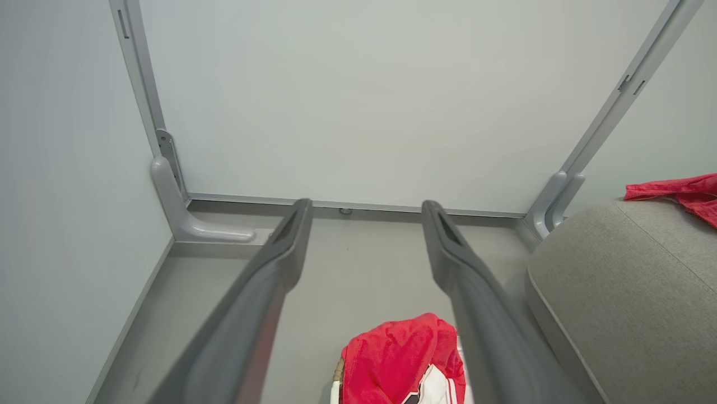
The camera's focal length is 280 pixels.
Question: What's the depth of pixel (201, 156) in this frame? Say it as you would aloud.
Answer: fifty-eight centimetres

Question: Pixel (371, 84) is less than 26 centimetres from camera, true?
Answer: no

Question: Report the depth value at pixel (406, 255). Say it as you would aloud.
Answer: seventy-one centimetres

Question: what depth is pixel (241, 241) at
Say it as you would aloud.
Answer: fifty-six centimetres

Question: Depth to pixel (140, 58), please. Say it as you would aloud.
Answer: forty-four centimetres

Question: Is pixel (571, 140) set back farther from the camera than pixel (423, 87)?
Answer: yes

